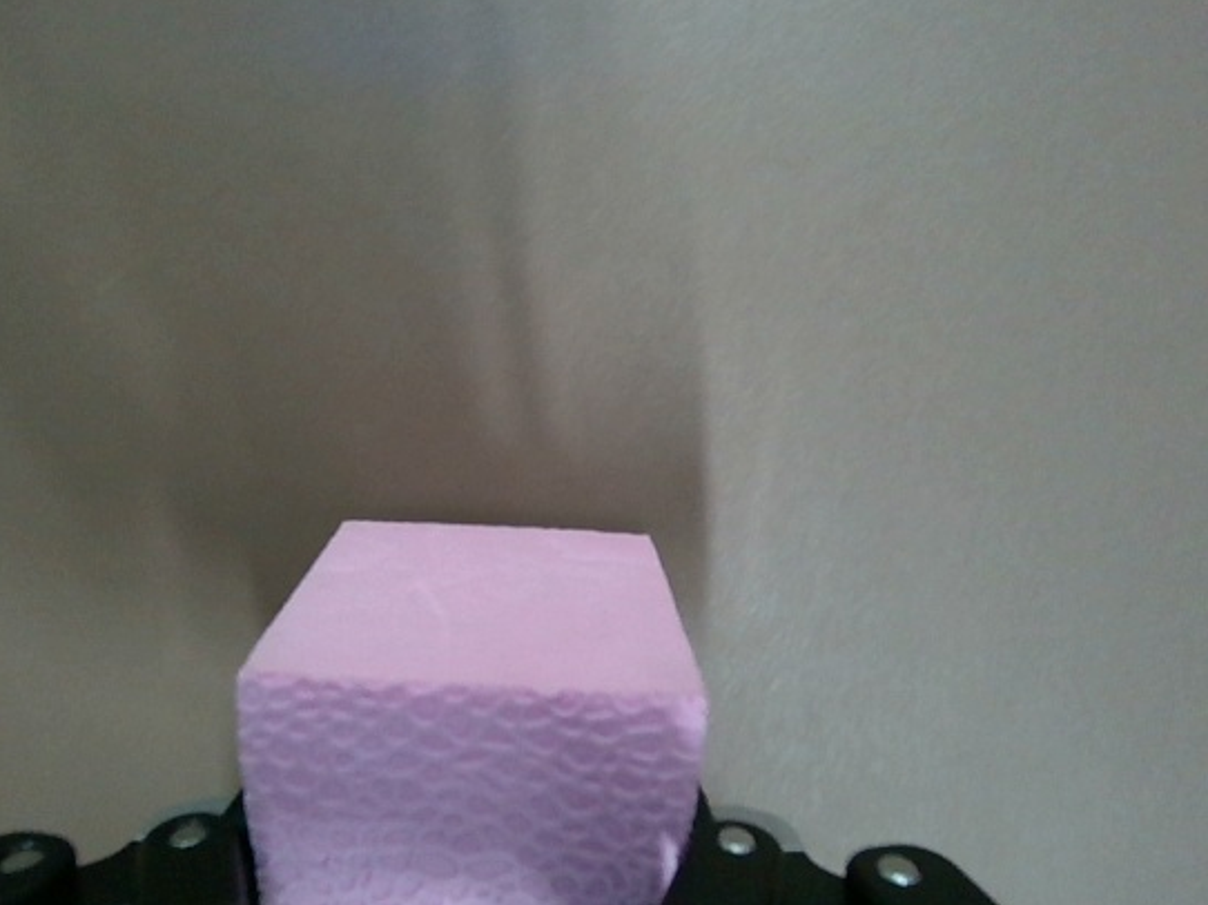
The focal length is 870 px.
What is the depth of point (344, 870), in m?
0.110
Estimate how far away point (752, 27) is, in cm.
15.5
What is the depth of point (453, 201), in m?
0.161
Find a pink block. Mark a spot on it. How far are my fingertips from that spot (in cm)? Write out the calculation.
Where the fingertips would meet: pixel (485, 786), depth: about 16.4 cm
Pink block: pixel (475, 701), depth: about 10.5 cm
Forward = object depth - fingertip depth = 10.5 - 16.4 = -5.9 cm
Right of the fingertips: about 0.3 cm
Down from the fingertips: about -3.3 cm
Straight-line distance = sqrt(forward^2 + right^2 + down^2) = sqrt((-5.9)^2 + 0.3^2 + (-3.3)^2) = 6.8 cm
